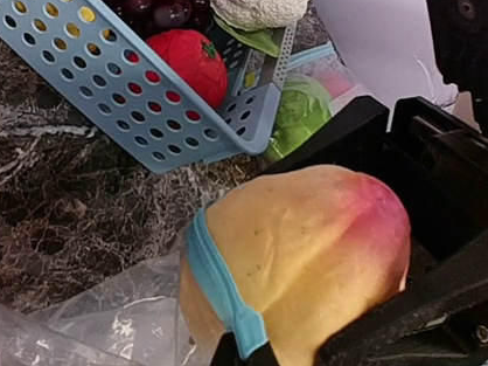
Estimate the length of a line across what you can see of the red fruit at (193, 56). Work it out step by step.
Physical size ≈ 5.0 cm
Edge pixels: (168, 32), (227, 90)
Size in the image = √((227 - 168)² + (90 - 32)²) = 83 px
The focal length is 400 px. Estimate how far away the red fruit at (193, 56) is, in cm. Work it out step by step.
Depth = focal length · physical size / size in the image = 400 · 5.0 / 83 = 24.1 cm
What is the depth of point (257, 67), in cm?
28.0
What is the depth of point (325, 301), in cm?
9.6
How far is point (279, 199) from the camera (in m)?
0.112
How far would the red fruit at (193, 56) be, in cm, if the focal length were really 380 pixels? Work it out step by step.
Depth = focal length · physical size / size in the image = 380 · 5.0 / 83 = 22.9 cm
